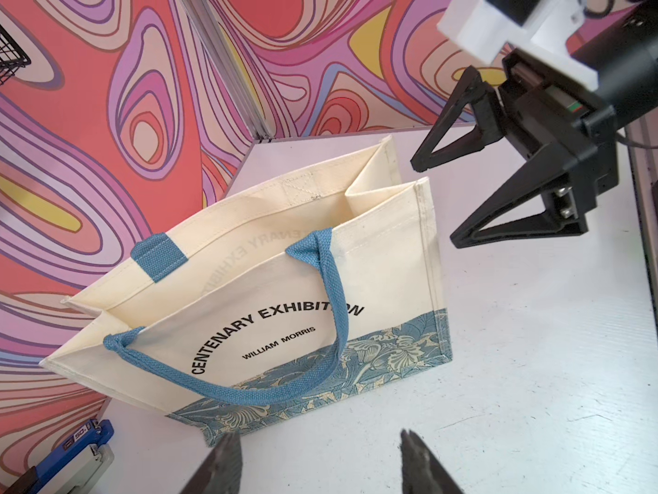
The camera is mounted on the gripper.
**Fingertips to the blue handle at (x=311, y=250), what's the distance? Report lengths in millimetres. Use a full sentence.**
From the fingertips, the distance to the blue handle at (x=311, y=250) comes to 148 millimetres.

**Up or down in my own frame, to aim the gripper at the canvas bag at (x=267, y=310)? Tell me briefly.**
Go down.

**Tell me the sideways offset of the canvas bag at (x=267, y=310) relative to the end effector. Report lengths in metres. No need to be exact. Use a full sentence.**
Compared with the fingertips, the canvas bag at (x=267, y=310) sits off to the side by 0.04 metres left.

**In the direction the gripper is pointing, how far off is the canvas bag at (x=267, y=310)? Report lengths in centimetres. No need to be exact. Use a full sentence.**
The forward offset of the canvas bag at (x=267, y=310) from the gripper's fingertips along the gripper's axis is 17 centimetres.

